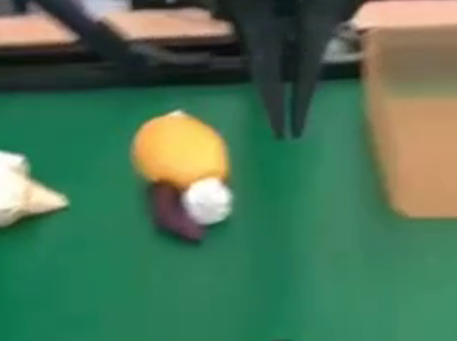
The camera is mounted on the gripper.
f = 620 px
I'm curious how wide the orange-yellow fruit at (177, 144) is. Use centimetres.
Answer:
Approximately 6.7 cm.
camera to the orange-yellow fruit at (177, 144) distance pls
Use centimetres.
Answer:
Roughly 45.4 cm.
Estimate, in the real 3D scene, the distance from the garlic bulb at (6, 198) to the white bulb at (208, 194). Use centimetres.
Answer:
14.9 cm or so.
